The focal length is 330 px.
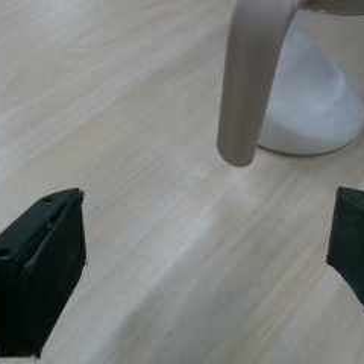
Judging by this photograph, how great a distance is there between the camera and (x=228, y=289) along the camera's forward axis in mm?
136

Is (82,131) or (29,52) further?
(29,52)

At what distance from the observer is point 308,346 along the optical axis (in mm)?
122

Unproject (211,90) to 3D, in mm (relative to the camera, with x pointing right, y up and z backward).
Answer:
(19, 59, -211)

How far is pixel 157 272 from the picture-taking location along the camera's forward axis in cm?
14.1

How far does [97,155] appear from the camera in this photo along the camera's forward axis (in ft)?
0.597

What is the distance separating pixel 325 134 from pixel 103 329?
0.144 m

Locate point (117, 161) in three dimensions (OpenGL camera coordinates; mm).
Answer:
(-35, 11, -179)

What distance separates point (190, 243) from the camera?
14.9cm

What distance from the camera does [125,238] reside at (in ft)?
0.495

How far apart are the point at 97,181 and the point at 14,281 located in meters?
0.112

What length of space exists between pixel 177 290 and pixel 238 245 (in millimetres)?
34

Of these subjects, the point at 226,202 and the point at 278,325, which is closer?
the point at 278,325

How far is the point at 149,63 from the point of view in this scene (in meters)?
0.232

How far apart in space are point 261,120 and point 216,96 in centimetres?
8.8

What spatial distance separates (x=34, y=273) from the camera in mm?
67

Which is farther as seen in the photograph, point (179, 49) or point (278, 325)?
point (179, 49)
